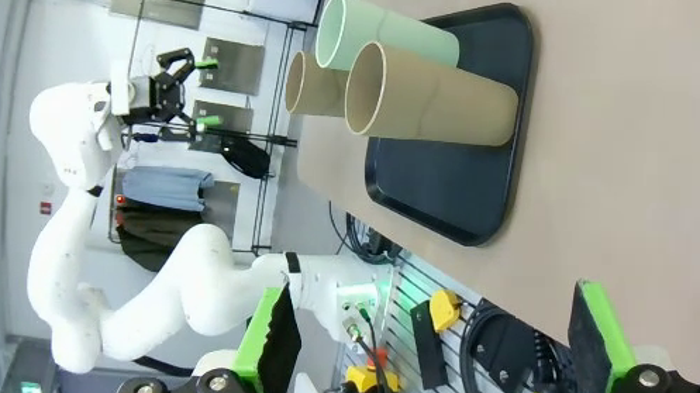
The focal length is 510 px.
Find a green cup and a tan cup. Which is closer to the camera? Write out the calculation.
Green cup: pixel (354, 21), depth: about 52.7 cm
Tan cup: pixel (403, 95), depth: about 42.5 cm
Comparison: 42.5 < 52.7
Answer: tan cup
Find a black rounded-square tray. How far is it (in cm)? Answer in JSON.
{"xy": [454, 189], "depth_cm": 59.2}
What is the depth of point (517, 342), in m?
0.649
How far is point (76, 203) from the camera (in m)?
0.750
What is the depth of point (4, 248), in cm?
320.3
